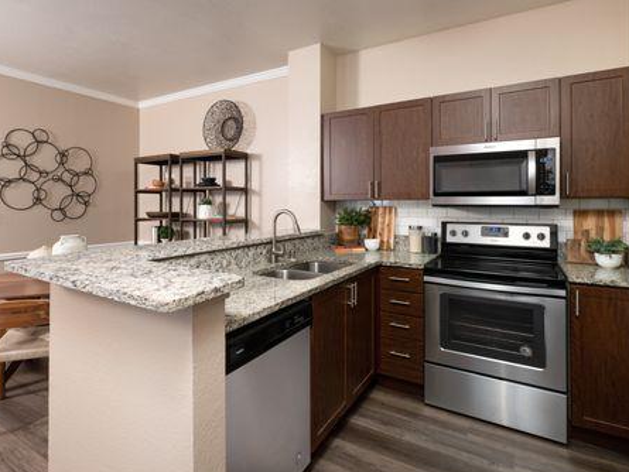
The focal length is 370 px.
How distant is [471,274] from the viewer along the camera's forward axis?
2309mm

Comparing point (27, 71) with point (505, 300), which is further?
point (27, 71)

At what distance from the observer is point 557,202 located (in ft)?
7.83

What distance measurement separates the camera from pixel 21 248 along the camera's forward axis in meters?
3.75

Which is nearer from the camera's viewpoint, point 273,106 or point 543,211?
point 543,211

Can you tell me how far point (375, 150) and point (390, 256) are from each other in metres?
0.88

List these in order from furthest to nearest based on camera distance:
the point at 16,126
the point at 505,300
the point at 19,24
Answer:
the point at 16,126, the point at 19,24, the point at 505,300

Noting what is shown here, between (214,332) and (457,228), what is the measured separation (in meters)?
2.37

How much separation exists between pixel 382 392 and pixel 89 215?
381 centimetres

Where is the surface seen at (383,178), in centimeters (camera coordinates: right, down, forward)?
(55, -47, 303)

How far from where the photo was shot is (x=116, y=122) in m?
4.56

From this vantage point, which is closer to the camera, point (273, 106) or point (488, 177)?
point (488, 177)

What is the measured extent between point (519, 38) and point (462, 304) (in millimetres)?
2014

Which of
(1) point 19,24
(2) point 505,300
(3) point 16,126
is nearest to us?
(2) point 505,300

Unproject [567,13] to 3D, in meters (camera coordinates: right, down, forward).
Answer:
(1.76, -1.56, 2.63)

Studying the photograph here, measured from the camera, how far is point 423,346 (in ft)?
8.22

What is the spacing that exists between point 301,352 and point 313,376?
20 centimetres

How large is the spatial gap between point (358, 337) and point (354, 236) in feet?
3.67

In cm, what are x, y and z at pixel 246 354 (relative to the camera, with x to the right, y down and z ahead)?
(-24, 42, 133)

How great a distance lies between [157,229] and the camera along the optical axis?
436cm

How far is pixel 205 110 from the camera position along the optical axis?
14.2ft

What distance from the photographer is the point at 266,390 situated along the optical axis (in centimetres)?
146

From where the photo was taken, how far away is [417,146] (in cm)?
288
